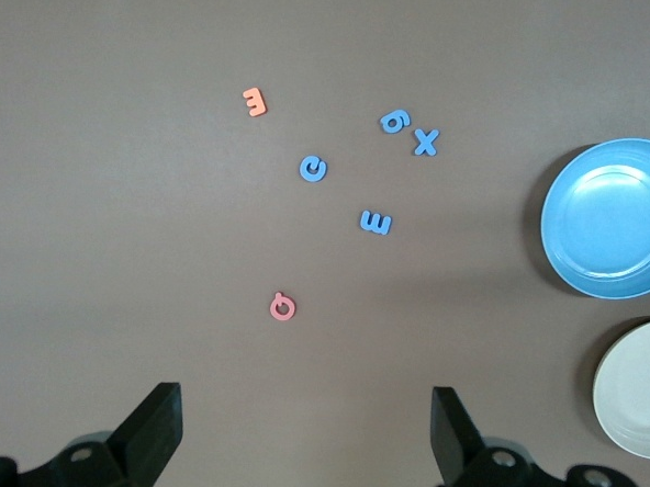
Seen from the camera, of the point at (350,338) and the point at (101,465) the further one is the point at (350,338).
Seen from the camera, of the point at (45,381) and the point at (249,40) the further one is the point at (45,381).
The point at (177,61) has a depth from the camera of 54 centimeters.
The depth at the point at (542,421) is 58 centimeters.
The camera's distance to the point at (541,321) comes out to 56 centimeters.
The actual distance between the point at (350,338) and the point at (542,421) is close to 29 centimeters.
